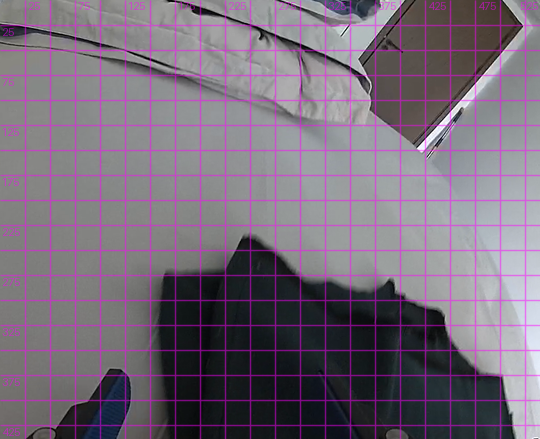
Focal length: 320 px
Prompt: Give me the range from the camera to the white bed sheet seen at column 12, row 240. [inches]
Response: 5.9

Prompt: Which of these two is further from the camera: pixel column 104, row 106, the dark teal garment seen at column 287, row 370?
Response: pixel column 104, row 106

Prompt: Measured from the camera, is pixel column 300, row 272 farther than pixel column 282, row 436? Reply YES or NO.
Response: YES

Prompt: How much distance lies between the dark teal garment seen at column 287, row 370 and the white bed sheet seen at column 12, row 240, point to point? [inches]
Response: 7.3

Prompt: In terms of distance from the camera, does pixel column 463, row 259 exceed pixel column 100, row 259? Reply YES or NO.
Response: YES

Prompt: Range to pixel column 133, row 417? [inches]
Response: 4.8

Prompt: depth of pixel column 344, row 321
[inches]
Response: 9.3

